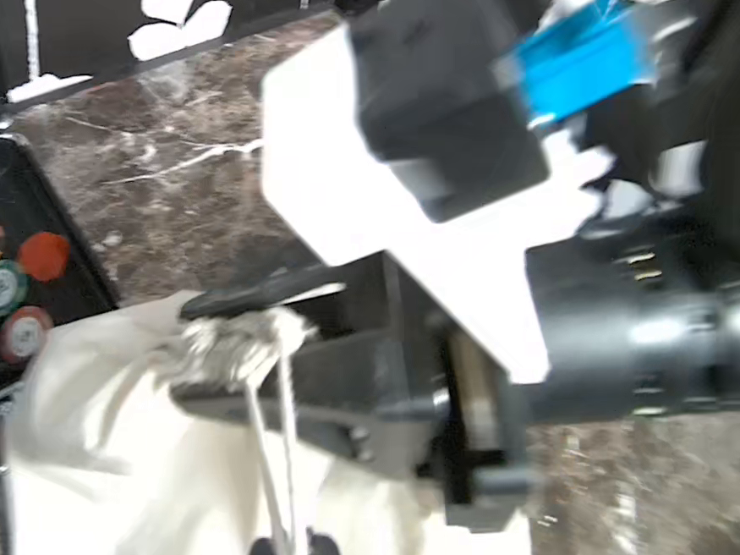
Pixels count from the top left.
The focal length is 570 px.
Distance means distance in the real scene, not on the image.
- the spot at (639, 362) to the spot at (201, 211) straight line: 17 inches.
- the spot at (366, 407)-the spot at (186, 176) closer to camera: The spot at (366, 407).
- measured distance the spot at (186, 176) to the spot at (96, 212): 4 inches.
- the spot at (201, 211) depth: 20 inches.
